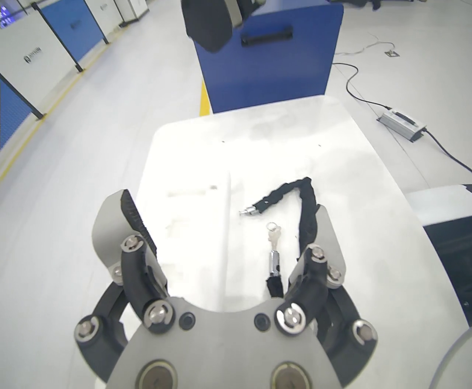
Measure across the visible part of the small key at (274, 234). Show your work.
Real span ≈ 5.3 cm
Endpoints: (273, 222), (276, 249)
Span in the image = √((276 - 273)² + (249 - 222)²) = 27 px
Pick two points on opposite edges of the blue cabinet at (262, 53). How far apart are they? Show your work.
Real span ≈ 40.3 cm
Endpoints: (200, 64), (336, 41)
Span in the image = √((336 - 200)² + (64 - 41)²) = 138 px
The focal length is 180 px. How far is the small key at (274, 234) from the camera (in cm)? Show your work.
Depth = focal length · real span / span in the image = 180 · 5.3 / 27 = 35.3 cm
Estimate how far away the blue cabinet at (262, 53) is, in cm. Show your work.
Depth = focal length · real span / span in the image = 180 · 40.3 / 138 = 52.6 cm
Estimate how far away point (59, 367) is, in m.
0.776
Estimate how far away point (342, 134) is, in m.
0.445
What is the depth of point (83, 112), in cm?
216.5
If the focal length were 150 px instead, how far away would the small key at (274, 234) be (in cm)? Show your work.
Depth = focal length · real span / span in the image = 150 · 5.3 / 27 = 29.4 cm
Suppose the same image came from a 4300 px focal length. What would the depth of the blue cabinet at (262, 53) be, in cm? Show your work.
Depth = focal length · real span / span in the image = 4300 · 40.3 / 138 = 1255.7 cm
